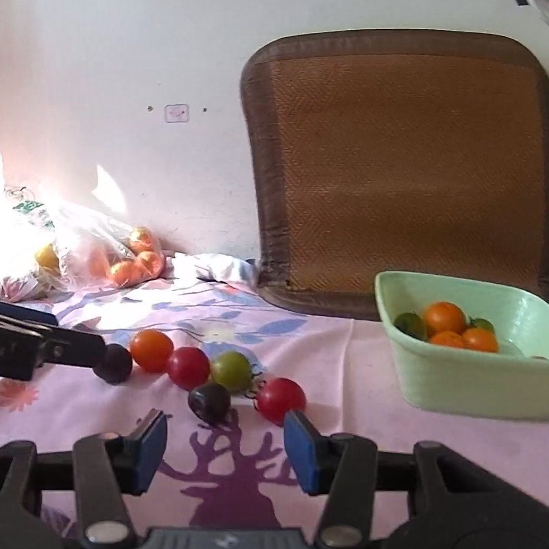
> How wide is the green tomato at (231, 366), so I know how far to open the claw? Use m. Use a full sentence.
From the image, the width of the green tomato at (231, 366) is estimated at 0.026 meters.
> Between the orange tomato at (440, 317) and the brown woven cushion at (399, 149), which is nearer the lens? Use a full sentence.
Comparing how far the brown woven cushion at (399, 149) and the orange tomato at (440, 317) are from the camera, the nearer is the orange tomato.
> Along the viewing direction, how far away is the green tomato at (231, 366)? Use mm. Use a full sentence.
Relative to the camera, the green tomato at (231, 366) sits at a depth of 251 millimeters.
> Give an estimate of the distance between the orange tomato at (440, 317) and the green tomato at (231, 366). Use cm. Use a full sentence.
As the crow flies, the orange tomato at (440, 317) to the green tomato at (231, 366) is 18.7 centimeters.
